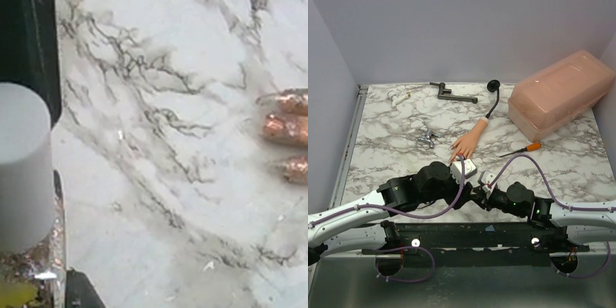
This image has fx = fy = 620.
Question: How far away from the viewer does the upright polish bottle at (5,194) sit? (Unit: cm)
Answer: Measured from the camera, the upright polish bottle at (5,194) is 9.8 cm away.

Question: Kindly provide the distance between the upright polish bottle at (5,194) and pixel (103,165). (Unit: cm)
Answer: Pixel (103,165) lies at a distance from the upright polish bottle at (5,194) of about 21.6 cm.

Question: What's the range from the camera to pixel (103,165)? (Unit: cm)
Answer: Pixel (103,165) has a depth from the camera of 31.3 cm.

